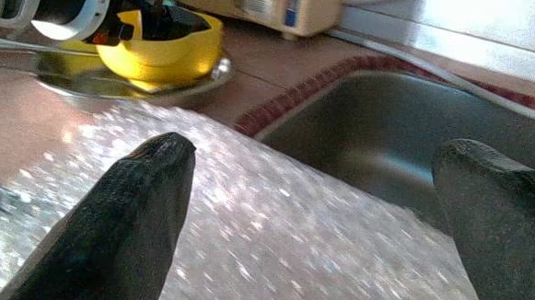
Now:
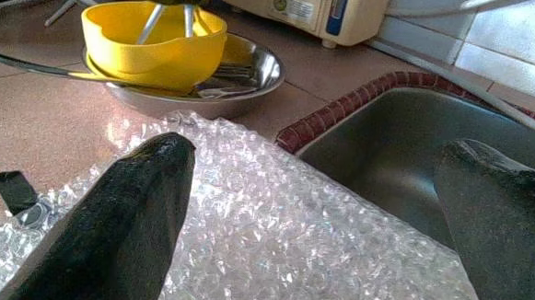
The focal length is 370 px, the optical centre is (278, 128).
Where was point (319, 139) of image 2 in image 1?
[278, 122]
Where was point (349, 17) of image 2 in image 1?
[304, 9]
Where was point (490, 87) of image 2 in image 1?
[446, 65]
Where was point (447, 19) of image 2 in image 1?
[400, 3]
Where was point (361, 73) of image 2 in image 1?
[320, 60]
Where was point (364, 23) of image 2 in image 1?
[319, 14]
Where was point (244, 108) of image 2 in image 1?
[199, 97]
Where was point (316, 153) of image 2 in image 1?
[275, 135]
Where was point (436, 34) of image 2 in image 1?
[392, 19]
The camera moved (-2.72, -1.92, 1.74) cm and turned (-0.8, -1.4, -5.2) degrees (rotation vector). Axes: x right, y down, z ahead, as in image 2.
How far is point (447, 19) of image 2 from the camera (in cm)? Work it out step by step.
Match in image 1: (400, 3)
Lens distortion: small
With the camera's turn undone = (400, 3) rotated by (0.8, 1.4, 5.2) degrees = (422, 8)
Shift in x = 422 - 447 = -25 px
Pixels from centre = 422 - 278 = 144 px
Depth = (focal length · move right - pixels from centre · move ahead) / shift = (370 · (-2.72) - 144 · 1.74) / (-25) = (-1006.4 - 250.56) / (-25) = -1256.96 / (-25) = 50.3 cm
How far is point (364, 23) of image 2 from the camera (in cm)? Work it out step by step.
Match in image 1: (319, 14)
Lens distortion: small
With the camera's turn undone = (319, 14) rotated by (0.8, 1.4, 5.2) degrees = (339, 13)
Shift in x = 339 - 364 = -25 px
Pixels from centre = 339 - 278 = 61 px
Depth = (focal length · move right - pixels from centre · move ahead) / shift = (370 · (-2.72) - 61 · 1.74) / (-25) = (-1006.4 - 106.14) / (-25) = -1112.54 / (-25) = 44.5 cm
